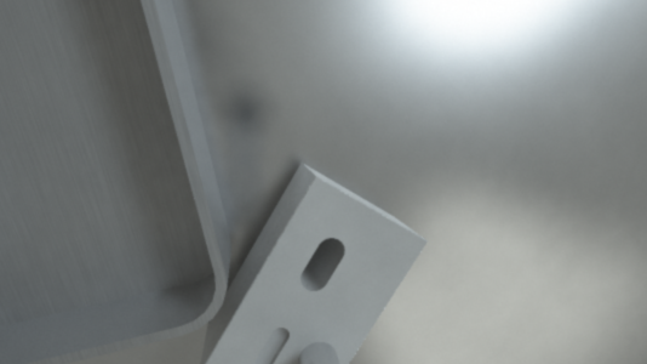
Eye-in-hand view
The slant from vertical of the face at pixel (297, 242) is 90 degrees.
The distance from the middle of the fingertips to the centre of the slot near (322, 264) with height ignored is 0.030 m.
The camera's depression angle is 75 degrees.
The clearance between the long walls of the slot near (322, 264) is 0.015 m.
